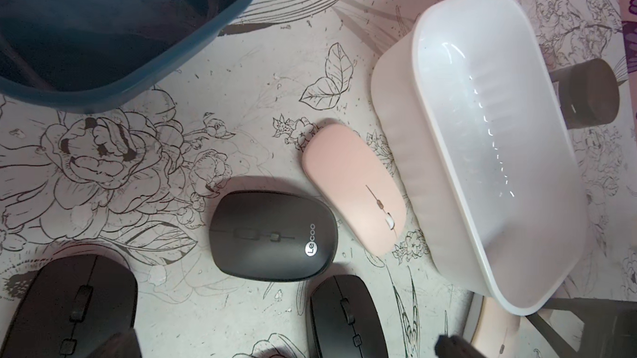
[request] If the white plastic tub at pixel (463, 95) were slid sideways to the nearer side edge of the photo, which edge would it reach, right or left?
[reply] right
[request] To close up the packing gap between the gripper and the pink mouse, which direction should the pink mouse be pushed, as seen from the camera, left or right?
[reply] left
